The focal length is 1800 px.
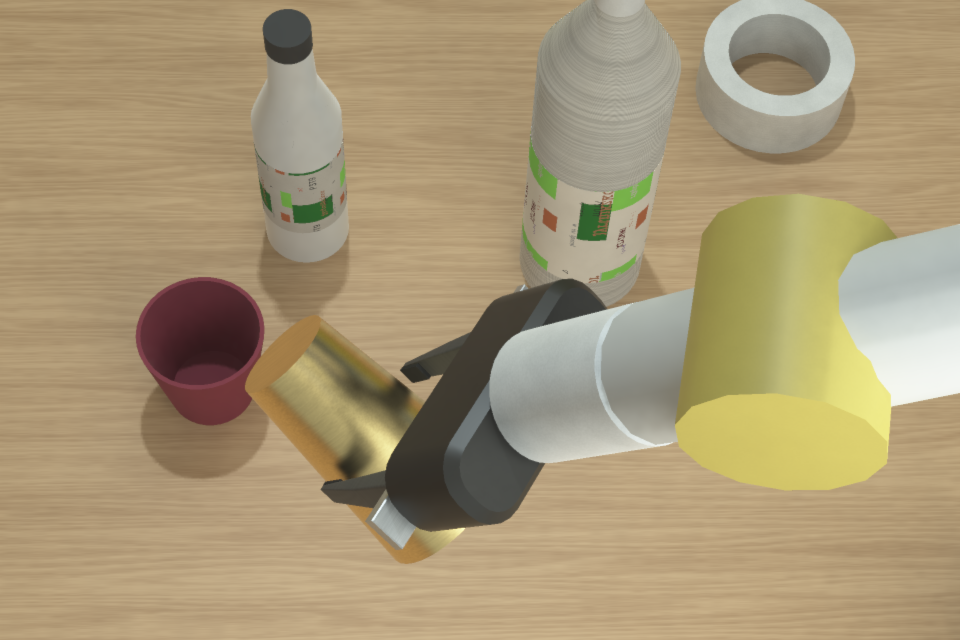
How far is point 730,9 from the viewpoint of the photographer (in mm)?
1358

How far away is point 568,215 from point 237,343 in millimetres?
247

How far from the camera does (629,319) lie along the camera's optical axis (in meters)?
0.656

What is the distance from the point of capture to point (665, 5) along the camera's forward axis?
1.420 metres

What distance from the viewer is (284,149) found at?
1.174 meters

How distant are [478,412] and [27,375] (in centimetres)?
61.6

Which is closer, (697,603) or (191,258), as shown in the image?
(697,603)

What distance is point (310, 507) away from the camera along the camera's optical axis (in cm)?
120.4

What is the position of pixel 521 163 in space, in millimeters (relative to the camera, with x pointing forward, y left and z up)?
(1343, -31, 117)

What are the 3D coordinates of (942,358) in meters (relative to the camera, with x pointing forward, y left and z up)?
(0.579, -0.149, -0.012)

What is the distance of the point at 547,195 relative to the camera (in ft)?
3.859

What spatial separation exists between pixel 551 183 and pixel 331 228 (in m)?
0.187

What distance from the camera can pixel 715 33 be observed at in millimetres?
1347

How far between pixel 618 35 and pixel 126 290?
43.0 cm

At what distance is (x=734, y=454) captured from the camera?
0.613 metres

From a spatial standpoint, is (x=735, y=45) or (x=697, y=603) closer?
(x=697, y=603)

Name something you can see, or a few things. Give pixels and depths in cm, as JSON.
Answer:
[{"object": "cup", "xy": [202, 346], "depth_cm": 124.9}]
